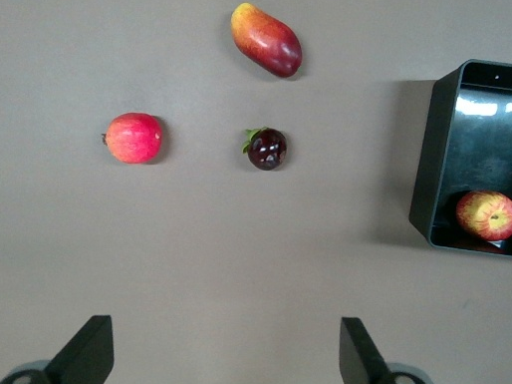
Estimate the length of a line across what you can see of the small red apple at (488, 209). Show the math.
Actual span ≈ 7.0 cm
Edge pixels: (488, 191), (488, 240)
Span in the image = 240 - 191 = 49 px
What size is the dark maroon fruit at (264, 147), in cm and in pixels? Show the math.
Actual span ≈ 6.0 cm
Edge pixels: (260, 169), (269, 128)
Span in the image = sqrt((269 - 260)^2 + (169 - 128)^2) = 42 px
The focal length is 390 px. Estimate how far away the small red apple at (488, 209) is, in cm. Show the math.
Depth = focal length * actual span / span in the image = 390 * 7.0 / 49 = 55.7 cm
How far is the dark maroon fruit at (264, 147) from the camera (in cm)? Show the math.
Depth = focal length * actual span / span in the image = 390 * 6.0 / 42 = 55.7 cm
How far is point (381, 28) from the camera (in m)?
0.568
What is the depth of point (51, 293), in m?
0.658
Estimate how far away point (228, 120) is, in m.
0.598
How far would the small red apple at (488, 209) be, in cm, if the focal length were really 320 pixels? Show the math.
Depth = focal length * actual span / span in the image = 320 * 7.0 / 49 = 45.7 cm
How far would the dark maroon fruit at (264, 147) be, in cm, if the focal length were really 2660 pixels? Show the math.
Depth = focal length * actual span / span in the image = 2660 * 6.0 / 42 = 380.0 cm
